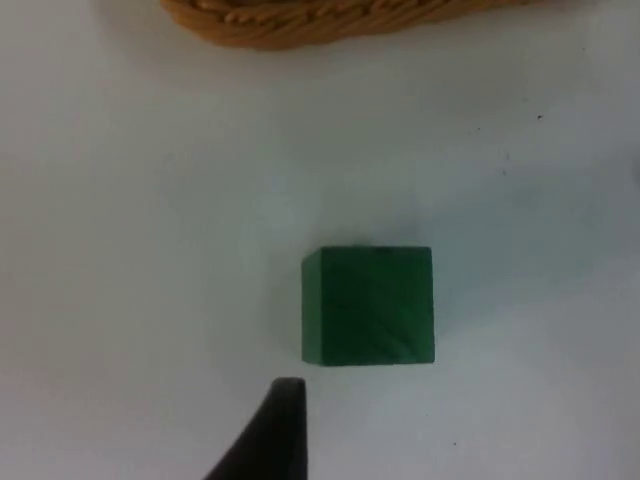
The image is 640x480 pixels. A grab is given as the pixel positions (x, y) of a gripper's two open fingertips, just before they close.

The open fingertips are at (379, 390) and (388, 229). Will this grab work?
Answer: Yes

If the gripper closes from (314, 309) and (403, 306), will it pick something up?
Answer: No

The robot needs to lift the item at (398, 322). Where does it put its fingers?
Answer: [[264, 310], [450, 305]]

